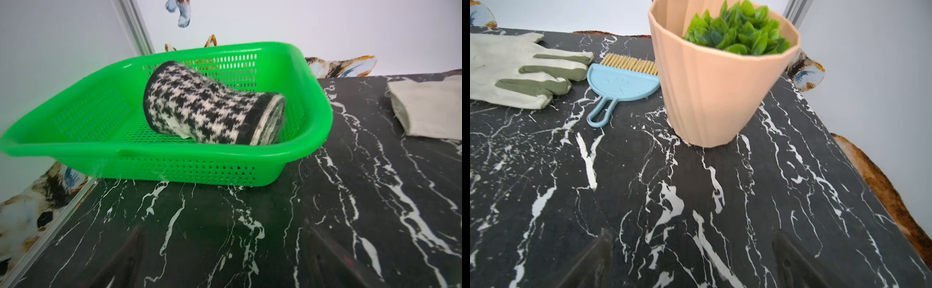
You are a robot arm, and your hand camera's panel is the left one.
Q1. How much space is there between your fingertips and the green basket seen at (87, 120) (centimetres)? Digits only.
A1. 30.9

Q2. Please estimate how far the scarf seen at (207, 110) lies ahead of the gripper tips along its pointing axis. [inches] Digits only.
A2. 4.8

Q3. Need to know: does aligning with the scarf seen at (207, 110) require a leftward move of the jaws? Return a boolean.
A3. True

